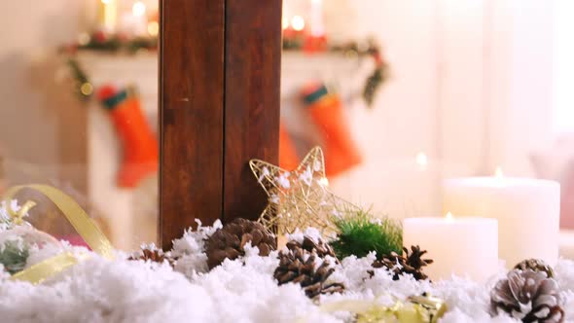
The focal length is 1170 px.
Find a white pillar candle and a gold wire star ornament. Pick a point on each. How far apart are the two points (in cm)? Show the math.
White pillar candle: at (512, 213), depth ~ 106.9 cm
Gold wire star ornament: at (299, 196), depth ~ 110.3 cm
Offset in the image plane ~ 19.6 cm
Depth offset = 110.3 - 106.9 = 3.4 cm
Distance = sqrt(offset in the image plane**2 + depth offset**2) = sqrt(19.6**2 + 3.4**2) = 19.9 cm
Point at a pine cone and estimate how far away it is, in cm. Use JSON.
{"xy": [237, 241], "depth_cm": 95.8}
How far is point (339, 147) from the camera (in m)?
1.145
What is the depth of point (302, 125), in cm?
112.8
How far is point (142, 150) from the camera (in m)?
1.078
